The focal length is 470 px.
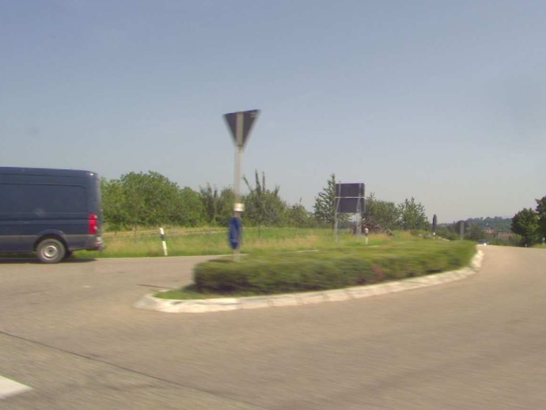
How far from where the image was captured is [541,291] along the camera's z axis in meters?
8.83

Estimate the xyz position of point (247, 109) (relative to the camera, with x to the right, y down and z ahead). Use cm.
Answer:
(-44, -166, 853)

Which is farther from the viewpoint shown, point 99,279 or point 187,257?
point 187,257

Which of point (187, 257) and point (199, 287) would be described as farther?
point (187, 257)

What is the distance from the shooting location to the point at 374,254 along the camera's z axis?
9.79 meters

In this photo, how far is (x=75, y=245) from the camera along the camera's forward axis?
14.0 m

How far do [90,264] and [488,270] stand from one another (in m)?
10.6

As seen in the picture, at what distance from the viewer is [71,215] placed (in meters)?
13.9

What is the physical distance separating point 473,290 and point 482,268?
422 centimetres

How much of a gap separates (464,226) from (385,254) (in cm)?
1096

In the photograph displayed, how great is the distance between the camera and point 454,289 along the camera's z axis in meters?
9.15

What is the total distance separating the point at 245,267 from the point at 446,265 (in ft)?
18.1

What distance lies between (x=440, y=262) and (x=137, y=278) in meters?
6.70

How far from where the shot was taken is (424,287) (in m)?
9.17

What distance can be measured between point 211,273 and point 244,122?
2681 mm

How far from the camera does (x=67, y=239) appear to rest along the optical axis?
15.5m

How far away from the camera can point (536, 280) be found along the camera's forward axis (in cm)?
1056

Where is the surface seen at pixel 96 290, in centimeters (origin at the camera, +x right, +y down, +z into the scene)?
(-309, 144, 864)

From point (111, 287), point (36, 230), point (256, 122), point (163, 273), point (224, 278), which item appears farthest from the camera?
point (36, 230)

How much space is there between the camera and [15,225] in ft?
44.6

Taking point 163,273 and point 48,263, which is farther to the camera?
point 48,263

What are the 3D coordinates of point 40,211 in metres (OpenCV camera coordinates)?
(-6.41, 0.16, 13.74)

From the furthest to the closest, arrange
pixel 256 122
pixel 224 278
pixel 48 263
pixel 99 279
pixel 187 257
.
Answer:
pixel 187 257, pixel 48 263, pixel 99 279, pixel 256 122, pixel 224 278
